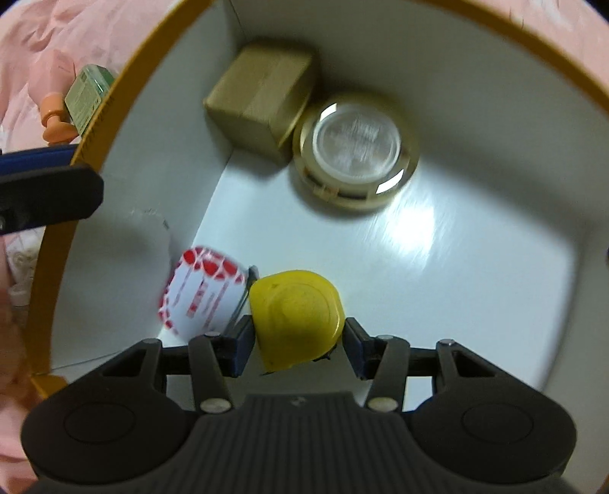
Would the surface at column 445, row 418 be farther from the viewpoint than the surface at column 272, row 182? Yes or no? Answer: No.
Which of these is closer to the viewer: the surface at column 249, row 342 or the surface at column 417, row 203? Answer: The surface at column 249, row 342.
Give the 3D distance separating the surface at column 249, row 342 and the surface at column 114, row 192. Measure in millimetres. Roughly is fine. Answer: ~92 mm.
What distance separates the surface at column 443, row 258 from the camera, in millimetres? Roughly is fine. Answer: ~166 mm.
